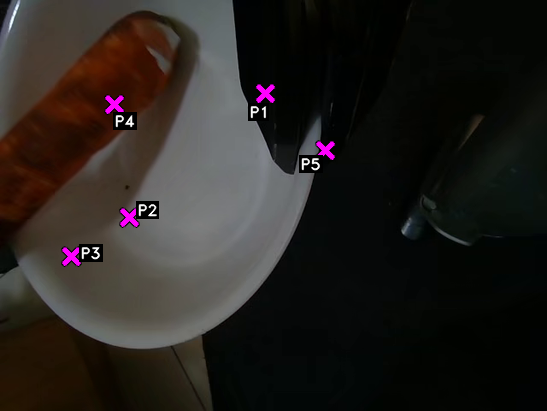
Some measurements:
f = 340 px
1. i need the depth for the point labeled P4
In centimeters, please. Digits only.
14.2
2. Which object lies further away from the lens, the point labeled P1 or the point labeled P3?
point labeled P3
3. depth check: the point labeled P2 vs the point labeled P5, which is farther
point labeled P2
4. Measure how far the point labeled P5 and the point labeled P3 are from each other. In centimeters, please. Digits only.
12.4
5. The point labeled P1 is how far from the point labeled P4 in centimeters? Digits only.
9.8
